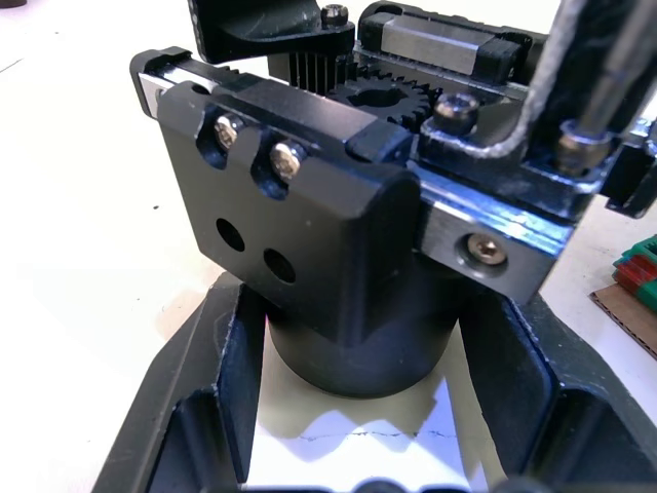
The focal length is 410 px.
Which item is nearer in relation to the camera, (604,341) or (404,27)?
(404,27)

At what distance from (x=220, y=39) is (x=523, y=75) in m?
0.052

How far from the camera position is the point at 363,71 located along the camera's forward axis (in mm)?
70

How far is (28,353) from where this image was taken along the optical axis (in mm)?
99

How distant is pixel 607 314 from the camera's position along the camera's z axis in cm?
10.9

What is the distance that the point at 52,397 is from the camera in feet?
0.301

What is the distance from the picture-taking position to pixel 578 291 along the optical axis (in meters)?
0.115

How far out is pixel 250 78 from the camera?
0.061 m

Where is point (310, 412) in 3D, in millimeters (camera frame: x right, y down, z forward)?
(-4, 38, 91)

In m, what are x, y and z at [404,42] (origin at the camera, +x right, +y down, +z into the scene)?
(0.014, -0.036, 0.071)

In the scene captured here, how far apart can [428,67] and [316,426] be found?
0.251 ft

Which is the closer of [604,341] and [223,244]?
[223,244]

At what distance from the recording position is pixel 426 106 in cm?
6.2

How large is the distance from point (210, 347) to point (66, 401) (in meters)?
0.053

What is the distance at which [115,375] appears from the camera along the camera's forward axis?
3.74 inches

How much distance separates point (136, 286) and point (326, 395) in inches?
2.44

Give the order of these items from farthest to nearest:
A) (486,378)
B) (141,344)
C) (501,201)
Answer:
(141,344) > (486,378) > (501,201)

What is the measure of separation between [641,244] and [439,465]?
0.265 feet

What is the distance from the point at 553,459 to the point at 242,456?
0.049 m

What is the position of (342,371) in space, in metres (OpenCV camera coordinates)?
(0.003, 0.024, 0.078)

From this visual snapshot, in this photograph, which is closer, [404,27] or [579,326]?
[404,27]

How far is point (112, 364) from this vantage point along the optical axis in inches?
3.82

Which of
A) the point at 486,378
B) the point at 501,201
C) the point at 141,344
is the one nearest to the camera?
the point at 501,201
